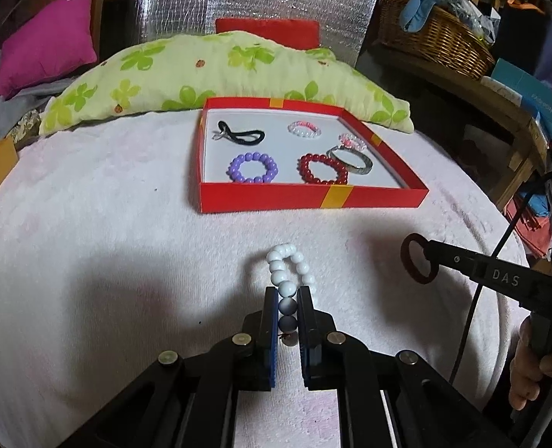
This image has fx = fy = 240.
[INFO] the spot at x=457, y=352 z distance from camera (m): 0.14
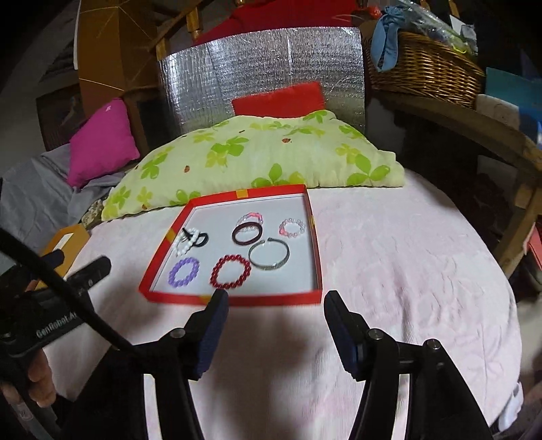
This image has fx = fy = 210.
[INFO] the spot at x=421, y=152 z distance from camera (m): 0.83
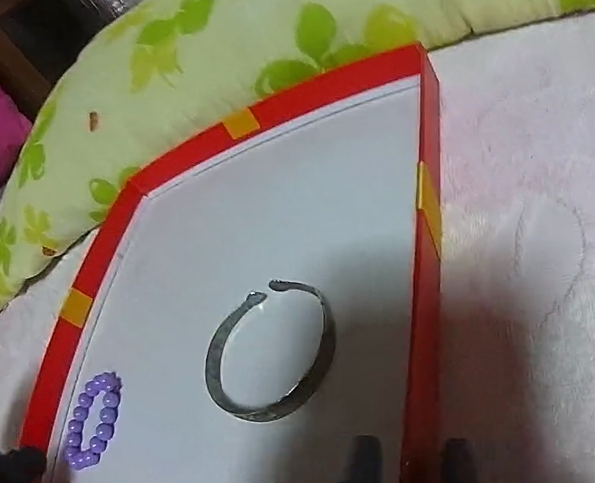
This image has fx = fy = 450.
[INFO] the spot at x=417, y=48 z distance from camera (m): 0.25
